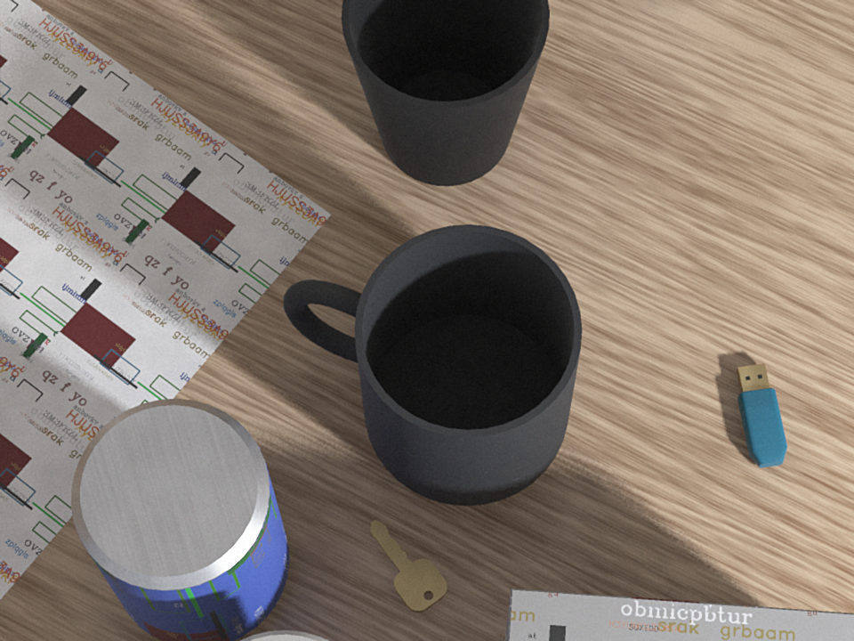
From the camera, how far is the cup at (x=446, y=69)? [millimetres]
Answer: Around 937 mm
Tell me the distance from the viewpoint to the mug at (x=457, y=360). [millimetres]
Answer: Around 886 mm
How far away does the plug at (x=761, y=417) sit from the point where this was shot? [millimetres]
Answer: Around 870 mm
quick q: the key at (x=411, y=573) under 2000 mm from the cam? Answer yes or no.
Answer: Yes
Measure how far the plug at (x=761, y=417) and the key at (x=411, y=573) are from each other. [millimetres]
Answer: Around 163 mm
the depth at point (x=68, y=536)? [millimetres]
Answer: Around 864 mm
